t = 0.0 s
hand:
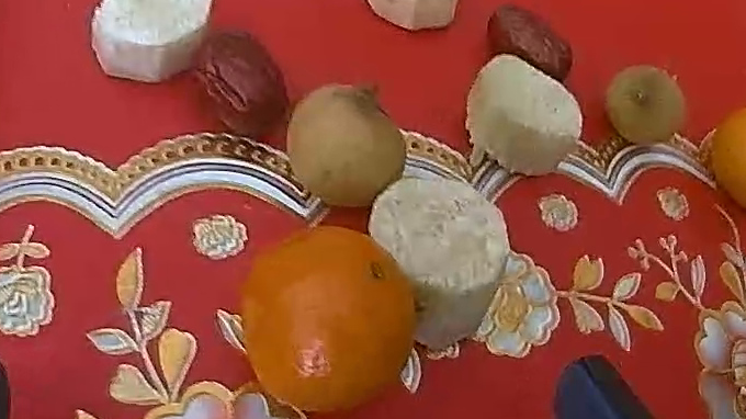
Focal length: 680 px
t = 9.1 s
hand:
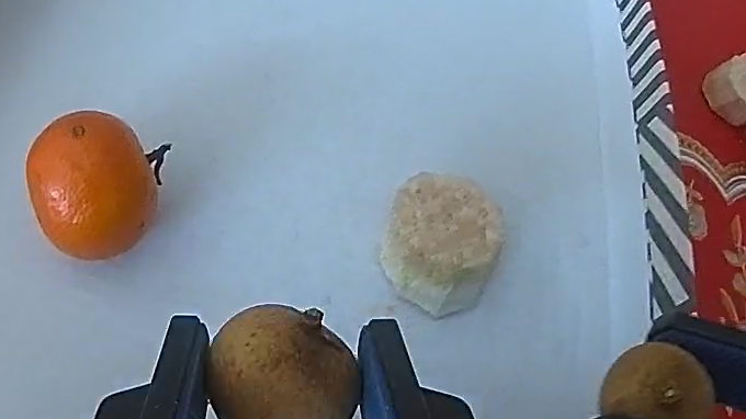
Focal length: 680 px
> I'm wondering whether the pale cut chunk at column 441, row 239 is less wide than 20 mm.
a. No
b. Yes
a
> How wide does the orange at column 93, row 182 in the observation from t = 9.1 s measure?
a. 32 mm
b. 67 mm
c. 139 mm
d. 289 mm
a
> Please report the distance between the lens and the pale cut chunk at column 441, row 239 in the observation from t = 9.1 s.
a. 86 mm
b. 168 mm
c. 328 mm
b
